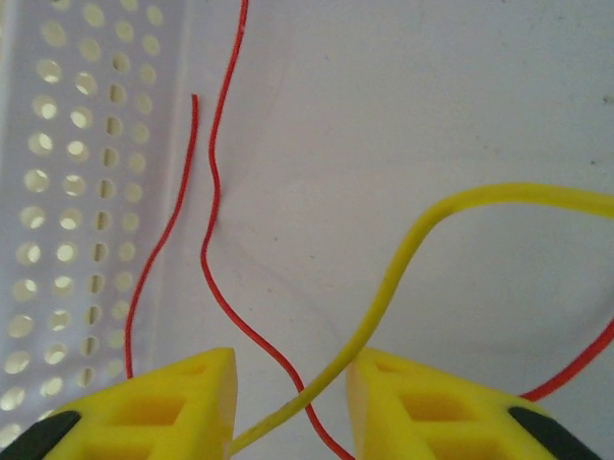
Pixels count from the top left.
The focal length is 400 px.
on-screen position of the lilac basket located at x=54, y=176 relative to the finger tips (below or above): above
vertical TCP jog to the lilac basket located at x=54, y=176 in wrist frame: 1.7 cm up
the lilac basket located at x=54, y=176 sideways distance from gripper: 9.4 cm left
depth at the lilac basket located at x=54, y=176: 16.0 cm
